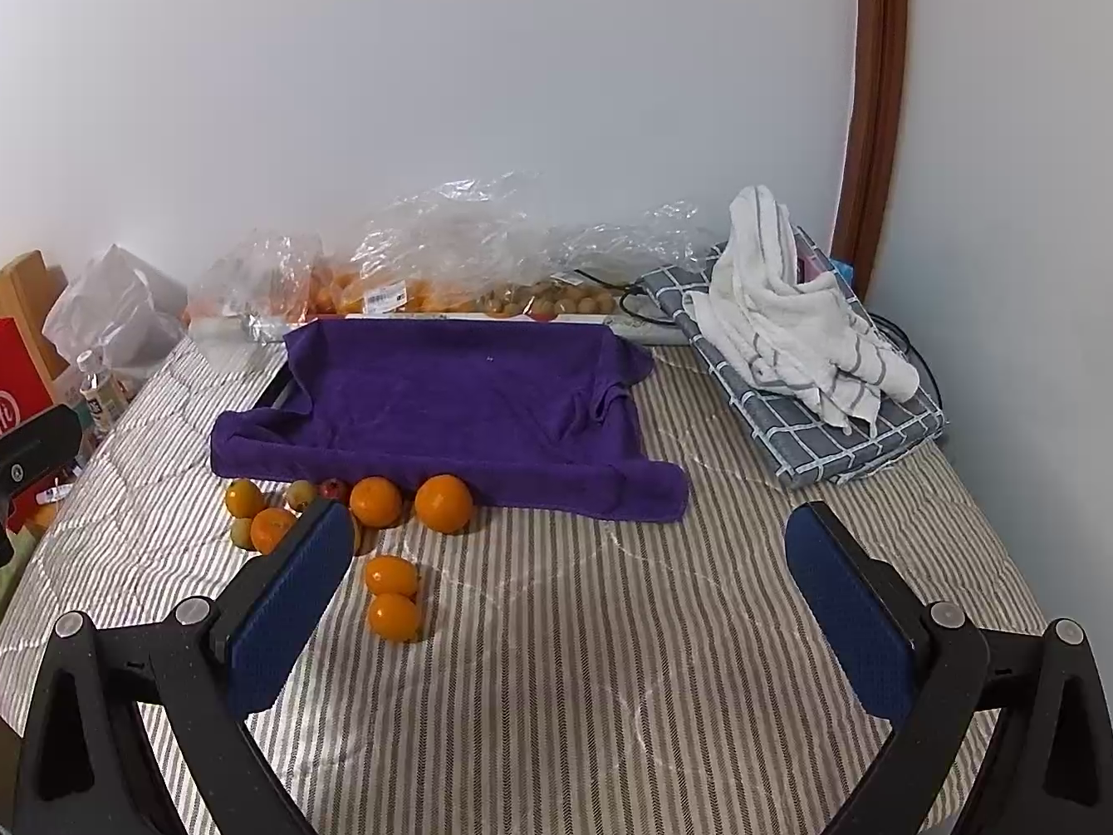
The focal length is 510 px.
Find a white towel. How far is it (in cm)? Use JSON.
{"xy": [792, 336], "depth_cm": 43.2}
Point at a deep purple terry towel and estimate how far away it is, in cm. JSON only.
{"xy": [525, 411], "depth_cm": 45.6}
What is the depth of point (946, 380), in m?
0.491
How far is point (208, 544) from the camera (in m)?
0.315
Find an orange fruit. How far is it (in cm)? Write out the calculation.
Position in the image: (442, 501)
Edge pixels: (417, 493), (471, 513)
Span in pixels = sqrt((471 - 417)^2 + (513 - 493)^2) = 58 px
Actual span ≈ 4.1 cm
Depth = focal length * actual span / span in pixels = 510 * 4.1 / 58 = 36.1 cm
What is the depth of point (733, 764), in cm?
20.7
